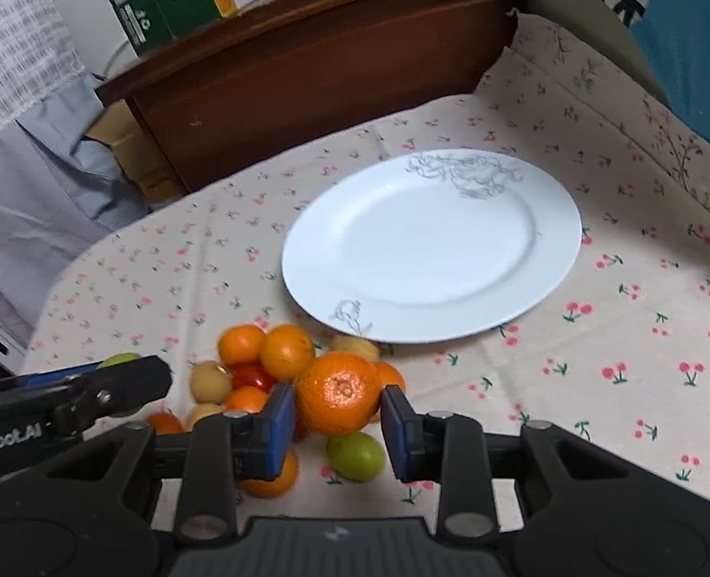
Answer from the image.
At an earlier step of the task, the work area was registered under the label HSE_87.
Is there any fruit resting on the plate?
No, the plate is empty.
Find the distance between the orange tangerine @ x=338, y=394 and the camera.
142 mm
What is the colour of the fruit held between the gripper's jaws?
Orange
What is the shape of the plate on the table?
Round
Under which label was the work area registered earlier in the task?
HSE_87
